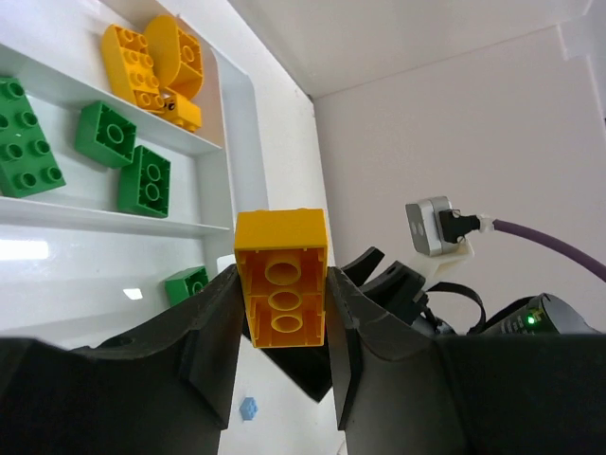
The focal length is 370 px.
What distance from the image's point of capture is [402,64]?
0.782 m

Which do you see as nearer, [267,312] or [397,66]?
[267,312]

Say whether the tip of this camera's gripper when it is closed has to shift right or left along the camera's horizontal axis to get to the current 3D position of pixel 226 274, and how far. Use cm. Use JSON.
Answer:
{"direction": "left", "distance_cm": 2.2}

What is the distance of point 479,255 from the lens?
0.729 m

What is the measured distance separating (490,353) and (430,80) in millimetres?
865

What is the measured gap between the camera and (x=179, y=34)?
1.012 ft

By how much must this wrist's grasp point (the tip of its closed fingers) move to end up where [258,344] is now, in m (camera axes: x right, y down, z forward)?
(-0.014, 0.032, 0.011)

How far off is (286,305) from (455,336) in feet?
0.367

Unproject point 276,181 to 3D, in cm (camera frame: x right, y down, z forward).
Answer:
(-4.4, -7.7, 56.3)

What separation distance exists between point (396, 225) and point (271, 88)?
0.383 meters

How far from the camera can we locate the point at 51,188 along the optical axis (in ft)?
0.707

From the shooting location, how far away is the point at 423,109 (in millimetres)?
789

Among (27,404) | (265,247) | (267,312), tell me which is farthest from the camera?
(267,312)

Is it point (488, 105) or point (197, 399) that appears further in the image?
point (488, 105)

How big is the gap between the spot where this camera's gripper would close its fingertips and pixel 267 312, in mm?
20

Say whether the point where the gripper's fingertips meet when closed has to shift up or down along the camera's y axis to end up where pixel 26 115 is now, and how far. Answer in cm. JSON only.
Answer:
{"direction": "up", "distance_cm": 8.2}

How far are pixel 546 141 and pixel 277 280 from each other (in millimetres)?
765

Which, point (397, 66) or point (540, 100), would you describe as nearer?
point (540, 100)

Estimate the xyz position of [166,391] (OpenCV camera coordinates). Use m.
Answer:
(-0.023, 0.027, 0.062)

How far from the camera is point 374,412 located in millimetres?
62

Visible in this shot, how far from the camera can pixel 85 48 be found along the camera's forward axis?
0.869ft

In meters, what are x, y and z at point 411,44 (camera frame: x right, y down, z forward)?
(0.207, -0.367, 0.715)

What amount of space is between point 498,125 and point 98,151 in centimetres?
73.7

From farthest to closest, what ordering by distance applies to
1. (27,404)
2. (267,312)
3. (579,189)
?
(579,189) > (267,312) > (27,404)

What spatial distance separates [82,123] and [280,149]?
38.8cm

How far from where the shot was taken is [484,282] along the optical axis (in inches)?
28.47

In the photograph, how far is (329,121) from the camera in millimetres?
864
